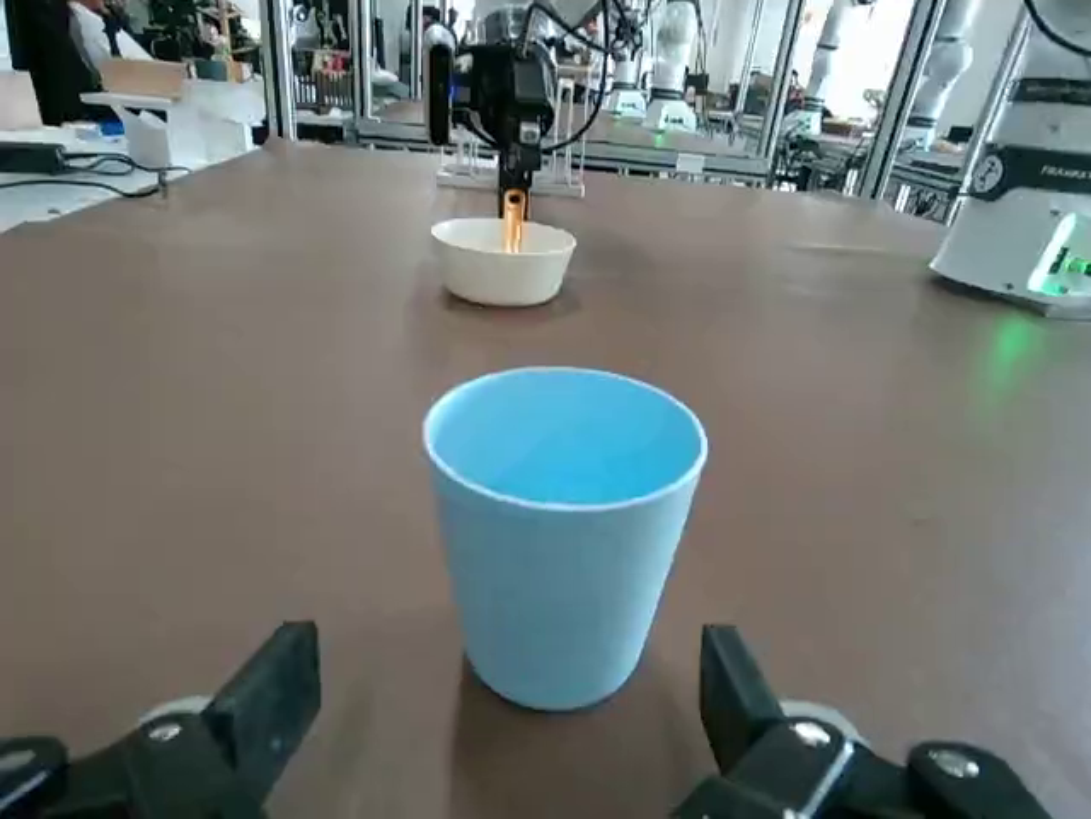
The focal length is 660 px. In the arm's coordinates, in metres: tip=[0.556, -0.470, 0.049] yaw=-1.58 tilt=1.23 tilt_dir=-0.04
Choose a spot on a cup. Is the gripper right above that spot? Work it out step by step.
Cup: pixel (566, 557)
Going straight down, the gripper lands at: (503, 770)
Error right in the image ≈ 0.011 m
Error up in the image ≈ 0.009 m
Image right, in the arm's axes = (cos(yaw), sin(yaw)) = (cos(-1.58), sin(-1.58)) = (-0.009, -1.000)
Image up, in the arm's axes = (-sin(yaw), cos(yaw)) = (1.000, -0.009)
Move = error right · image right + error up · image up = 0.011 · (-0.009, -1.000) + 0.009 · (1.000, -0.009) = (0.009, -0.011) m
Goal = tip + move = (0.556, -0.470) + (0.009, -0.011) = (0.565, -0.481) m
Distance to move = √(0.009² + (-0.011)²) = 0.014 m
Lined up (within 0.02 m)? 0.014 < 0.02, so yes
